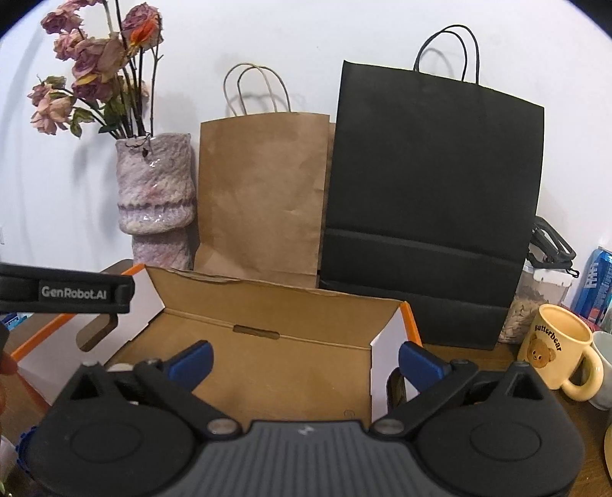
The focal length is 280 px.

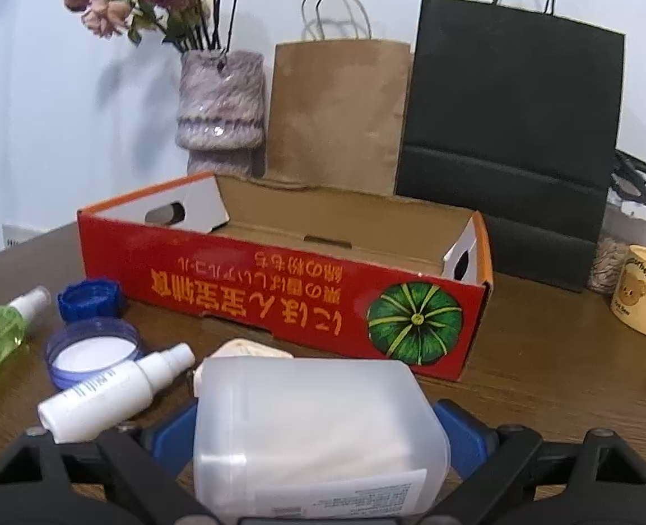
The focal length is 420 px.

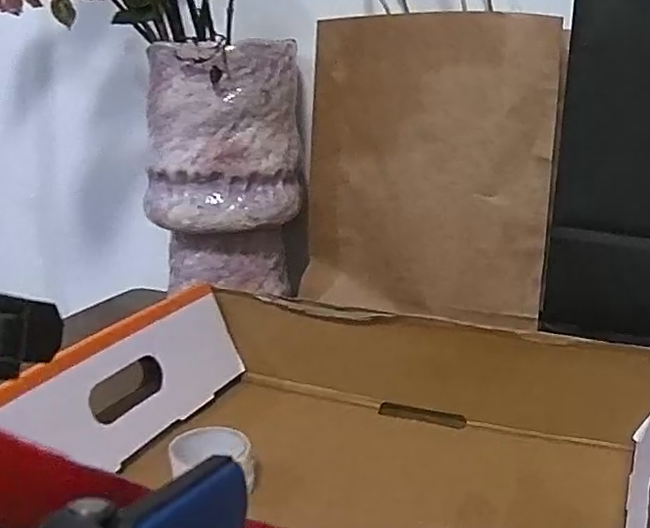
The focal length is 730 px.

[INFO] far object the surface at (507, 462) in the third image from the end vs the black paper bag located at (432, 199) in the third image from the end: The black paper bag located at (432, 199) in the third image from the end.
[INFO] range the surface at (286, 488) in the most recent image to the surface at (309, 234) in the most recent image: 26.4 cm.
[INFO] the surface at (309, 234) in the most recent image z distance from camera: 61.1 cm.
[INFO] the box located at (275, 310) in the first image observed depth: 32.3 cm.
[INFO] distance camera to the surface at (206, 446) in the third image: 39.3 cm.
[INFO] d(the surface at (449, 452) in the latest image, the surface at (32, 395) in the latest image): 24.3 cm.
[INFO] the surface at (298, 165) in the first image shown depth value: 34.8 cm.
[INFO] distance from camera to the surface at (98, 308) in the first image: 11.5 cm.
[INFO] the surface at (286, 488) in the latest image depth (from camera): 39.2 cm.
